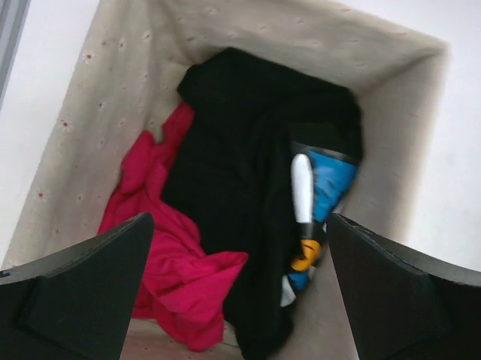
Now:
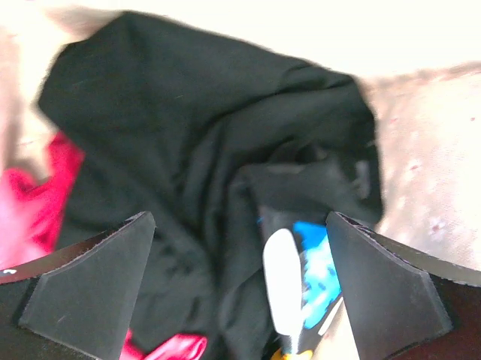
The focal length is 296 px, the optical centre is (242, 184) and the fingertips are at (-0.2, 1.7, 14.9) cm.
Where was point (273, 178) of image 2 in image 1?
[299, 128]
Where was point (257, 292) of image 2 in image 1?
[286, 198]
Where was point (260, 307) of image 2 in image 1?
[288, 208]
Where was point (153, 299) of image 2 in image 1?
[221, 210]
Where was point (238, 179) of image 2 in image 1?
[280, 130]
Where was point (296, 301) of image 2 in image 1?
[310, 200]
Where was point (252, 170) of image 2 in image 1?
[288, 123]
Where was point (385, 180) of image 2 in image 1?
[365, 141]
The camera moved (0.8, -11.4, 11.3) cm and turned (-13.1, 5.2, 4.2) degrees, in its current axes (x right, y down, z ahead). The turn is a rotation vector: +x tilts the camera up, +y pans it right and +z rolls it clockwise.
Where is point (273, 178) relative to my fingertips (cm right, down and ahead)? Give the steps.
Same point in image 1: (299, 128)
Lens distortion: small
Corrected for the turn = (299, 128) rotated by (13.1, -5.2, -4.2) degrees = (268, 51)
Shift in y = 51 - 178 = -127 px
Pixels from centre = 51 - 184 = -133 px
Depth = (focal length * move down - pixels from centre * move ahead) / shift = (296 * (-11.4) - (-133) * 11.3) / (-127) = (-3374.4 - (-1502.9)) / (-127) = -1871.5 / (-127) = 14.7 cm
Right of the camera = (x - centre x) * depth / focal length = (273 - 242) * 14.7 / 296 = 1.5 cm
Down from the camera = (y - centre y) * depth / focal length = (178 - 184) * 14.7 / 296 = -0.3 cm
Offset = (right, down, depth) - fingertips = (1.5, -0.3, 14.7) - (-0.2, 1.7, 14.9) = (1.7, -2.0, -0.2) cm
Is that point where the fingertips would close? maybe
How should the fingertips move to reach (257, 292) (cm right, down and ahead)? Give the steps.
Same point in image 1: (286, 198)
Lens distortion: small
Corrected for the turn = (286, 198) rotated by (13.1, -5.2, -4.2) degrees = (258, 128)
Shift in y = 128 - 292 = -164 px
Pixels from centre = 128 - 184 = -56 px
Depth = (focal length * move down - pixels from centre * move ahead) / shift = (296 * (-11.4) - (-56) * 11.3) / (-164) = (-3374.4 - (-632.8)) / (-164) = -2741.6 / (-164) = 16.7 cm
Right of the camera = (x - centre x) * depth / focal length = (257 - 242) * 16.7 / 296 = 0.8 cm
Down from the camera = (y - centre y) * depth / focal length = (292 - 184) * 16.7 / 296 = 6.1 cm
Offset = (right, down, depth) - fingertips = (0.8, 6.1, 16.7) - (-0.2, 1.7, 14.9) = (1.0, 4.4, 1.8) cm
Is that point where the fingertips would close? no
